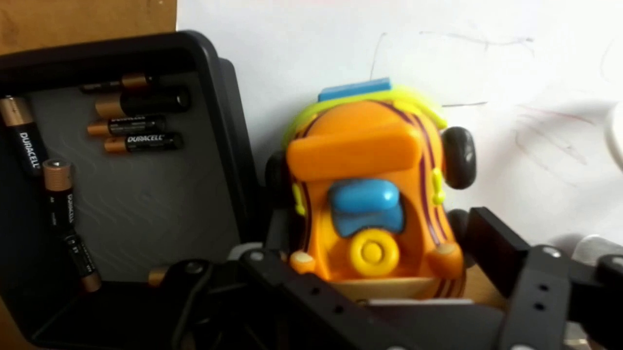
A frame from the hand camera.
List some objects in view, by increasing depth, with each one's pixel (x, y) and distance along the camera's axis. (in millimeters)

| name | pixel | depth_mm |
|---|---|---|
| orange toy car | [365, 166] | 130 |
| white paper sheet | [548, 73] | 160 |
| Duracell battery | [136, 81] | 179 |
| Duracell battery | [122, 104] | 187 |
| Duracell battery | [143, 125] | 198 |
| Duracell battery | [170, 141] | 201 |
| Duracell battery | [26, 137] | 212 |
| Duracell battery | [58, 183] | 222 |
| black plastic tray | [136, 214] | 234 |
| Duracell battery | [90, 277] | 256 |

